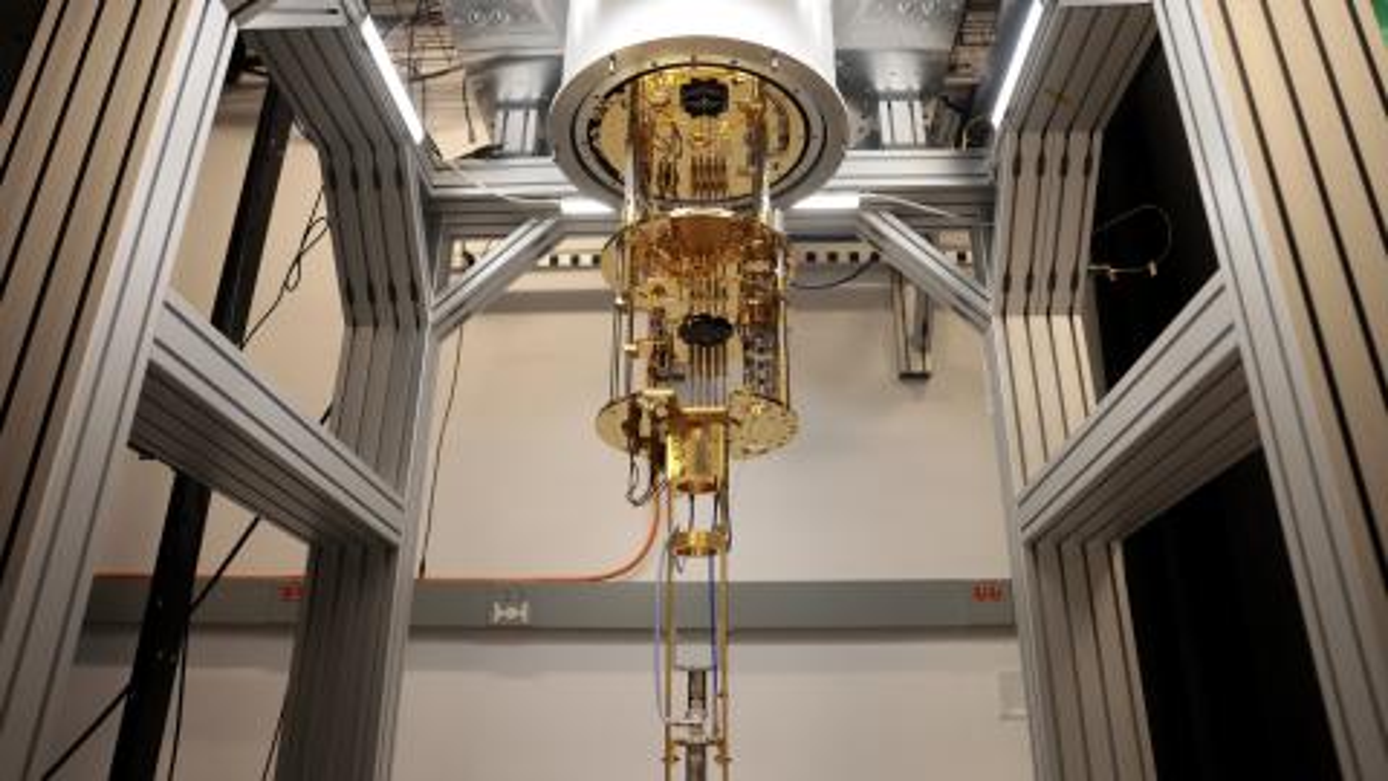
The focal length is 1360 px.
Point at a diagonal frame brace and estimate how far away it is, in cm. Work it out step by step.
Pixel: (926, 267)
Edges: (860, 215), (990, 319)
Apparent span = sqrt((990 - 860)^2 + (319 - 215)^2) = 166 px
Physical span ≈ 28.3 cm
Depth = focal length * physical span / apparent span = 1360 * 28.3 / 166 = 231.9 cm
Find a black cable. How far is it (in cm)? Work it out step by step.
Pixel: (440, 455)
Edges: (420, 577), (461, 328)
Apparent span = sqrt((461 - 420)^2 + (577 - 328)^2) = 252 px
Physical span ≈ 56.9 cm
Depth = focal length * physical span / apparent span = 1360 * 56.9 / 252 = 307.1 cm
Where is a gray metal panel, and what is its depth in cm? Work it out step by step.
Pixel: (617, 603)
Edges: (88, 611), (1007, 603)
Apparent span = sqrt((1007 - 88)^2 + (611 - 603)^2) = 919 px
Physical span ≈ 193.7 cm
Depth = focal length * physical span / apparent span = 1360 * 193.7 / 919 = 286.7 cm
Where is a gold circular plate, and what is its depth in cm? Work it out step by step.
Pixel: (741, 415)
Edges: (597, 420), (799, 426)
Apparent span = sqrt((799 - 597)^2 + (426 - 420)^2) = 202 px
Physical span ≈ 28.3 cm
Depth = focal length * physical span / apparent span = 1360 * 28.3 / 202 = 190.5 cm
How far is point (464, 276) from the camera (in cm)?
236.4
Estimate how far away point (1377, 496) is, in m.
1.301
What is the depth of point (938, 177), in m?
2.303
